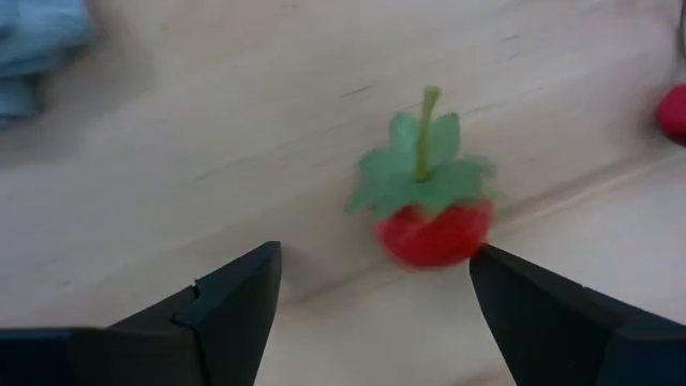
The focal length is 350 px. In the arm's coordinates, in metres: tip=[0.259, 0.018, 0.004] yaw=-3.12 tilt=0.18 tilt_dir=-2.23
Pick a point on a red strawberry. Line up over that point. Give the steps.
Red strawberry: pixel (434, 242)
Going straight down, the gripper lands at: (375, 251)
Offset right in the image ≈ 0.010 m
Offset up in the image ≈ 0.011 m
Image right, in the arm's axes = (cos(yaw), sin(yaw)) = (cos(-3.12), sin(-3.12)) = (-1.000, -0.022)
Image up, in the arm's axes = (-sin(yaw), cos(yaw)) = (0.022, -1.000)
Move = offset right × image right + offset up × image up = 0.010 × (-1.000, -0.022) + 0.011 × (0.022, -1.000) = (-0.010, -0.011) m
Goal = tip + move = (0.259, 0.018) + (-0.010, -0.011) = (0.249, 0.007) m
Length of the move = √((-0.010)² + (-0.011)²) = 0.015 m
Lined up before moving (within 0.02 m)? 0.015 < 0.02, so yes
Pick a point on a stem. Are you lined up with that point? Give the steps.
Stem: pixel (432, 91)
Going straight down, the gripper lands at: (375, 251)
Offset right in the image ≈ 0.015 m
Offset up in the image ≈ 0.050 m
Image right, in the arm's axes = (cos(yaw), sin(yaw)) = (cos(-3.12), sin(-3.12)) = (-1.000, -0.022)
Image up, in the arm's axes = (-sin(yaw), cos(yaw)) = (0.022, -1.000)
Move = offset right × image right + offset up × image up = 0.015 × (-1.000, -0.022) + 0.050 × (0.022, -1.000) = (-0.014, -0.050) m
Goal = tip + move = (0.259, 0.018) + (-0.014, -0.050) = (0.245, -0.032) m
Length of the move = √((-0.014)² + (-0.050)²) = 0.052 m
Lined up (within 0.02 m)? 0.052 ≥ 0.02, so no
